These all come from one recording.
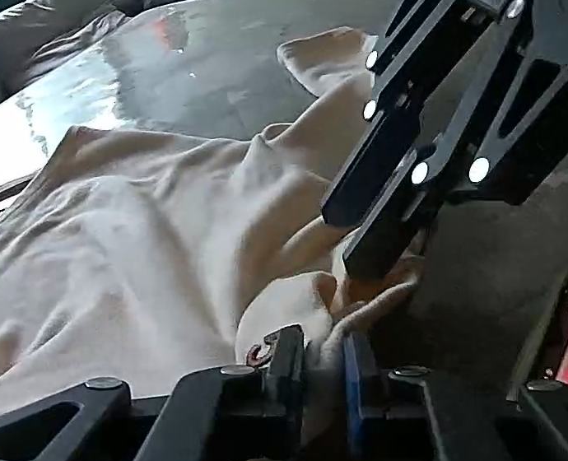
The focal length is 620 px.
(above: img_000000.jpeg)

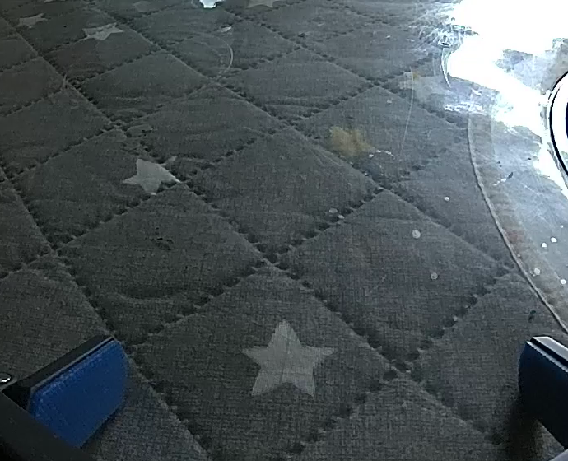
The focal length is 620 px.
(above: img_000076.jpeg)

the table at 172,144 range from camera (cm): 25.1
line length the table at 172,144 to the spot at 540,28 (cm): 23.8
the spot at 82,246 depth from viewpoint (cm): 20.6
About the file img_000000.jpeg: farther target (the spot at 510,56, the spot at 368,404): spot at 510,56
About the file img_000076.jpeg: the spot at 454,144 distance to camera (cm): 24.4
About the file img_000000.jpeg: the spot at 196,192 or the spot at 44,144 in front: spot at 196,192
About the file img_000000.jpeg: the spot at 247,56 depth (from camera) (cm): 56.8
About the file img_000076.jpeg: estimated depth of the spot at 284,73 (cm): 29.3
